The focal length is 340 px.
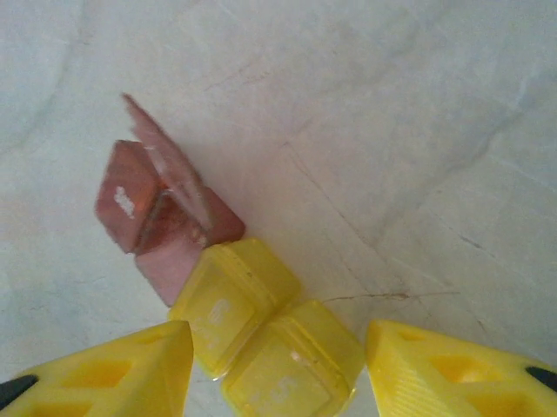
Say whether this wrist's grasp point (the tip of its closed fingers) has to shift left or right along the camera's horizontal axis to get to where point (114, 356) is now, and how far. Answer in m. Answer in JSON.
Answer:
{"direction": "left", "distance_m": 0.035}

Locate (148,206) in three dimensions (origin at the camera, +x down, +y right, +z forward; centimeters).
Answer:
(-0.1, -4.4, 11.9)

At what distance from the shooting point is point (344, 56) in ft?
0.316

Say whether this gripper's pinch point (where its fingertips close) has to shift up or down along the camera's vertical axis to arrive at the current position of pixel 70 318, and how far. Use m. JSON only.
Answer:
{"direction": "down", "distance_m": 0.038}

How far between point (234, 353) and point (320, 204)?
0.174 feet

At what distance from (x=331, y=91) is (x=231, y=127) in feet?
0.132

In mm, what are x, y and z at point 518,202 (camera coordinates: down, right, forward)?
(-2, 56, 78)

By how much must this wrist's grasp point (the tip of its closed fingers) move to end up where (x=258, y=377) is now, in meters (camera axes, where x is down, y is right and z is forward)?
(0.014, -0.006, 0.007)

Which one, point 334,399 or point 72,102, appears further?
point 72,102

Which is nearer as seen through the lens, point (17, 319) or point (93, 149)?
point (93, 149)

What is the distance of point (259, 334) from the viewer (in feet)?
0.325

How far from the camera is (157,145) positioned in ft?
0.395

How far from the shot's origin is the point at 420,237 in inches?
3.61

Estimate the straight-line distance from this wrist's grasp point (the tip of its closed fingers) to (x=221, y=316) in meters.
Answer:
0.022

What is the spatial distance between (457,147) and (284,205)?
0.178 feet

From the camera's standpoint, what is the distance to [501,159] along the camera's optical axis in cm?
7.9

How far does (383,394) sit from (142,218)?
0.094 m

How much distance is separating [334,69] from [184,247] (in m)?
0.074

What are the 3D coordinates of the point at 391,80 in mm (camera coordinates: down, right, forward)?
(-34, 31, 90)

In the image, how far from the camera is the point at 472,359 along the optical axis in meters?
0.069

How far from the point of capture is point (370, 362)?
9.1 cm

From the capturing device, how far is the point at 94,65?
16.9cm

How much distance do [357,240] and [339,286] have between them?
0.017 meters

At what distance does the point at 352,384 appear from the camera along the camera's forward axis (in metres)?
0.094

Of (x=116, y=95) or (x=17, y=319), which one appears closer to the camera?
(x=116, y=95)

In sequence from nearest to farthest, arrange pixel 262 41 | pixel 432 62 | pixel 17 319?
pixel 432 62 → pixel 262 41 → pixel 17 319

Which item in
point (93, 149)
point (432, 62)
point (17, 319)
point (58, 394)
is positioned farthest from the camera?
point (17, 319)
